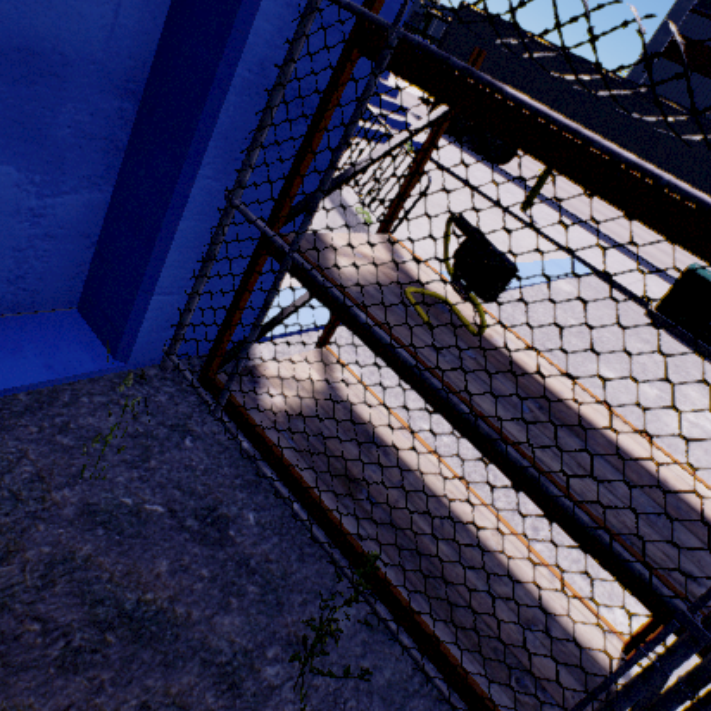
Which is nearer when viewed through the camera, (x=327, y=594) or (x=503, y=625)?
(x=327, y=594)

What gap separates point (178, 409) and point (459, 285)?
1.63 meters

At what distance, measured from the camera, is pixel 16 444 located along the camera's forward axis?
2.48 meters

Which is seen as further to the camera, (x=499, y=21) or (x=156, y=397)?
(x=499, y=21)

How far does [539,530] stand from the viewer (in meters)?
3.65

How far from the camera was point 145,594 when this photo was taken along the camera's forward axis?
2264 mm

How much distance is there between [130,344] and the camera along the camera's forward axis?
2.99 metres

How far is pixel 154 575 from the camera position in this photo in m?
2.33

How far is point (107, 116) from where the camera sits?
2.51 m

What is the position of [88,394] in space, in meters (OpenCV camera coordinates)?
(-1.33, 0.17, 2.85)

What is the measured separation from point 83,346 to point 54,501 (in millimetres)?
940

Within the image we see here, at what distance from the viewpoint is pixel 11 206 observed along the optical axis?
99.2 inches

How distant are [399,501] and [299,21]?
245cm

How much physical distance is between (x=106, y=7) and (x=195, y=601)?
8.01ft

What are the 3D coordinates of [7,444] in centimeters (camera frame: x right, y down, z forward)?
(-147, 35, 246)

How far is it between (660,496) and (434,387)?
1133mm

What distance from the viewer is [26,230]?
8.71 ft

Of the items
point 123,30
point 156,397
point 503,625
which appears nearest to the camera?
point 123,30

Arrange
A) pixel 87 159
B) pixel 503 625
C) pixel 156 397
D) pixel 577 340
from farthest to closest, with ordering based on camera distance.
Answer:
pixel 577 340
pixel 156 397
pixel 503 625
pixel 87 159

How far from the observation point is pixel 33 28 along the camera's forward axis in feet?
6.76

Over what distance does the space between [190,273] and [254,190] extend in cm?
55

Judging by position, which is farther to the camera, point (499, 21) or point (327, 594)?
point (499, 21)

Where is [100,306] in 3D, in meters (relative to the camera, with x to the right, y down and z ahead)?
(-1.38, -0.29, 3.04)
